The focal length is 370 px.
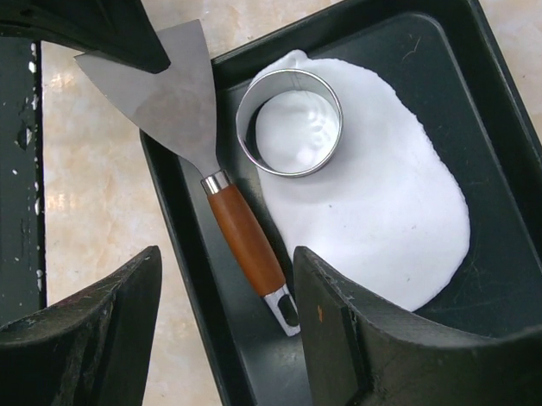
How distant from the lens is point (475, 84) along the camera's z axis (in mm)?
258

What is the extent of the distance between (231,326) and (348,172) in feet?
0.47

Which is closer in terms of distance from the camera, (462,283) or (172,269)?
(462,283)

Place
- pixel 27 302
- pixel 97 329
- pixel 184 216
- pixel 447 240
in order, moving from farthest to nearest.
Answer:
1. pixel 27 302
2. pixel 184 216
3. pixel 447 240
4. pixel 97 329

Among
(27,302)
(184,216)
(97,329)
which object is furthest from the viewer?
(27,302)

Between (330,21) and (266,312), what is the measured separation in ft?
0.70

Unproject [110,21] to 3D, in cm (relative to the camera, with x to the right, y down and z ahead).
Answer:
(-9.6, -10.8, 21.3)

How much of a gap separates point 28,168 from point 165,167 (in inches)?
5.44

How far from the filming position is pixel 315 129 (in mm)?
274

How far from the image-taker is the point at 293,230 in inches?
10.66

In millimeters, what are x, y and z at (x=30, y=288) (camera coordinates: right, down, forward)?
(-211, 75, 307)

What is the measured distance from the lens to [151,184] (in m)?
0.30

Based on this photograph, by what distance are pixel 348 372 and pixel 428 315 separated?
0.20 metres

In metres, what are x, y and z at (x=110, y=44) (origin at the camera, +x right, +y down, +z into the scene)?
(-0.096, -0.095, 0.216)

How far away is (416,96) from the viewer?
268 millimetres

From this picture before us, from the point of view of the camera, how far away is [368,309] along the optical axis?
89 millimetres

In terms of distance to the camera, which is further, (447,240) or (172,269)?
(172,269)

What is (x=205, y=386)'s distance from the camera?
28.3 centimetres

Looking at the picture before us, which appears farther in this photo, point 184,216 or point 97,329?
point 184,216

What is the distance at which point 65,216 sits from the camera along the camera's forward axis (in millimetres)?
306

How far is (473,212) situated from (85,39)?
0.883ft

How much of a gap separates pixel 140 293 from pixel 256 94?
7.74 inches

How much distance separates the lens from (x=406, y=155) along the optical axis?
0.26 metres
